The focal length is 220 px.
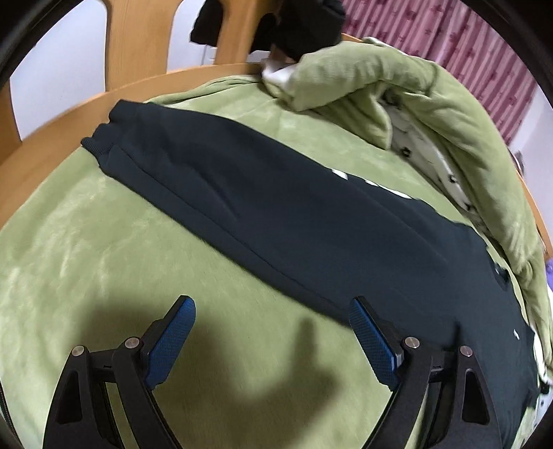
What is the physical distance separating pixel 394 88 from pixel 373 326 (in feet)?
1.523

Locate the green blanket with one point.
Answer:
(84, 249)

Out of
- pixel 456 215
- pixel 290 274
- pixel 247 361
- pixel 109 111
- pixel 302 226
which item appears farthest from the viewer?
pixel 456 215

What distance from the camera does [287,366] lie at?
0.377ft

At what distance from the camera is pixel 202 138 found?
19.4cm

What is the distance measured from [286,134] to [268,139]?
0.119 metres

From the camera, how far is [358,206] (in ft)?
0.623

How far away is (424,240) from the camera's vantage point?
200 millimetres

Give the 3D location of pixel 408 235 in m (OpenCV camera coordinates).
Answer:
(0.136, 0.009, 0.192)

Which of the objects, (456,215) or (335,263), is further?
(456,215)

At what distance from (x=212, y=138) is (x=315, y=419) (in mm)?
249

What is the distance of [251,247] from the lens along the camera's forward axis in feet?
0.522

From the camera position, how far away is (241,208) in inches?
6.85

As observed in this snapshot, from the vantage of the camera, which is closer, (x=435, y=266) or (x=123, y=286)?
(x=123, y=286)

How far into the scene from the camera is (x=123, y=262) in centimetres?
12.2

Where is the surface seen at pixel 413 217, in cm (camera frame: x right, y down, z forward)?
(17.1, -1.1, 23.1)

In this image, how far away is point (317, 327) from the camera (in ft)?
0.452

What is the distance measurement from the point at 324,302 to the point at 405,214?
16.2 centimetres
